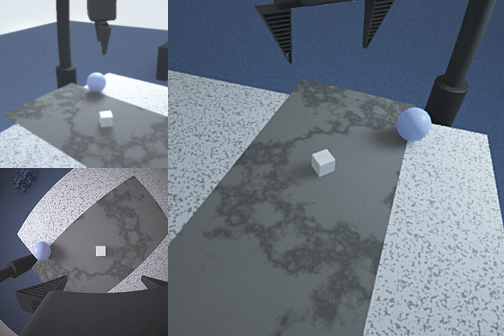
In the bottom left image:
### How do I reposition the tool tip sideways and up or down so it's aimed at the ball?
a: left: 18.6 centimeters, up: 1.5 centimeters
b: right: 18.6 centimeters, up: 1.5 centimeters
a

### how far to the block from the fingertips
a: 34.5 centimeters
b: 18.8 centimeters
b

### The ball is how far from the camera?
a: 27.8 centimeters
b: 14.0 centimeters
a

